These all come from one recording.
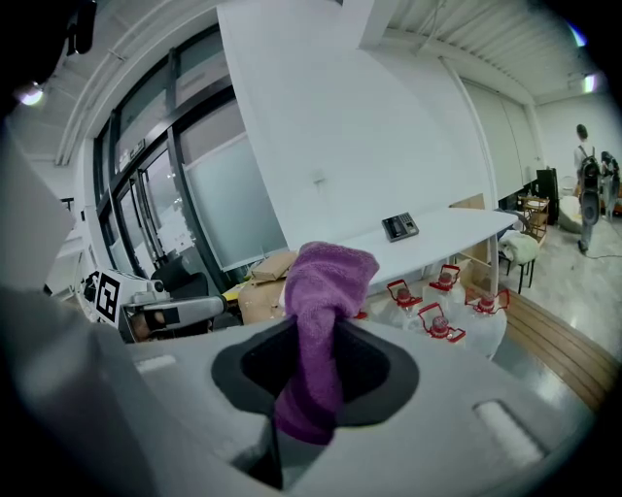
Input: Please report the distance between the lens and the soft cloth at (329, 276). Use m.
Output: 0.11
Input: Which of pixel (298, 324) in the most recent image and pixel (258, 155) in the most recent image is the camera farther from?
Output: pixel (258, 155) in the most recent image
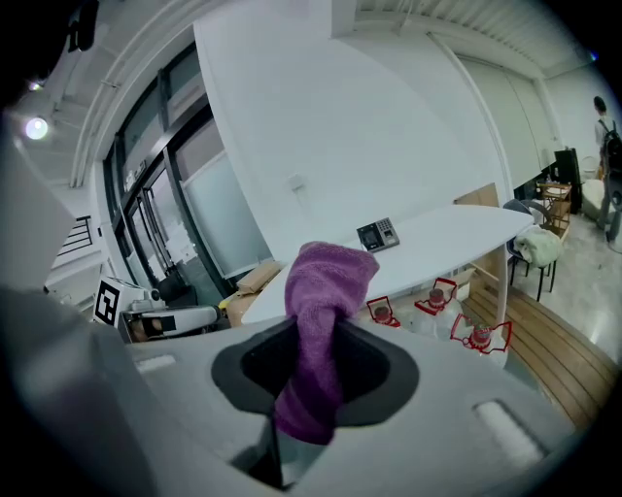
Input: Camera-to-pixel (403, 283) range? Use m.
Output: 0.34
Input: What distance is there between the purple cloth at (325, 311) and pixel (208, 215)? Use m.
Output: 1.78
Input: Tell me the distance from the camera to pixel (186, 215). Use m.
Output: 1.29
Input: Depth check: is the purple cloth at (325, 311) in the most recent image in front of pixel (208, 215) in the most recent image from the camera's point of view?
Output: Yes
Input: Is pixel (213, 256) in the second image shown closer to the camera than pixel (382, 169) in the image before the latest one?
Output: No
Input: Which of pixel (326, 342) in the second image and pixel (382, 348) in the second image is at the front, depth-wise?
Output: pixel (382, 348) in the second image
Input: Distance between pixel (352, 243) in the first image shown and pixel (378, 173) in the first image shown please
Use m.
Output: 0.57
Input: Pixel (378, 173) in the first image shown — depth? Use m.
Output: 0.96
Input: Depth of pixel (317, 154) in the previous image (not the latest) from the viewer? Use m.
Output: 0.93
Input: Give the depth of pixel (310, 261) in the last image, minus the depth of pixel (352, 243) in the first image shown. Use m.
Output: -0.79
